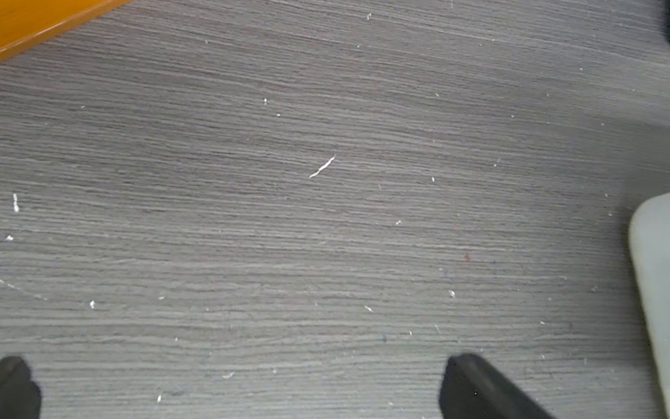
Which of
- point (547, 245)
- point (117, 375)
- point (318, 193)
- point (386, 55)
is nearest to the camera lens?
point (117, 375)

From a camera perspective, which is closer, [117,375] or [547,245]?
[117,375]

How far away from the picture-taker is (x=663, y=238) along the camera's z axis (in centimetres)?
36.3

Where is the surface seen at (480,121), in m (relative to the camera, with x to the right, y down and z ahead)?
(0.105, -0.066, 0.363)

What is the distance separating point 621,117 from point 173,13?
0.376 meters

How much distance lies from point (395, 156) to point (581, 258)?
15.3 cm

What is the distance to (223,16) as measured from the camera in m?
0.285

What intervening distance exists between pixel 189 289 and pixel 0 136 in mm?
137

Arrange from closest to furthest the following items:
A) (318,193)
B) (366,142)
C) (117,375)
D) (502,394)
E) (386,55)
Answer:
(502,394)
(117,375)
(318,193)
(366,142)
(386,55)

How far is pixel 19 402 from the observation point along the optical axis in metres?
0.085

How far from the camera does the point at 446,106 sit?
352 millimetres

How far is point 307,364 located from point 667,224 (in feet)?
0.854

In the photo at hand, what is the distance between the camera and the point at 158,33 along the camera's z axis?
263 millimetres

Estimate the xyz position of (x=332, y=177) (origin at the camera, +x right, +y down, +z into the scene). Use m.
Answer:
(-0.004, -0.021, 0.301)

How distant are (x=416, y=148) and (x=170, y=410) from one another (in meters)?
0.223

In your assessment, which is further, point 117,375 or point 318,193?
point 318,193

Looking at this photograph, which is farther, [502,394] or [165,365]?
[165,365]

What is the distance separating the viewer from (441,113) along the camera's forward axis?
1.146ft

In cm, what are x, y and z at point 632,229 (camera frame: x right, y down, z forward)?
(20.6, 0.8, 38.5)

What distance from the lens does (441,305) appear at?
0.319 meters

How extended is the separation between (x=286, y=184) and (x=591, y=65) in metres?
0.302

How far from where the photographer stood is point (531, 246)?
35.9 centimetres

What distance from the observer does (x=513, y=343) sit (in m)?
0.336
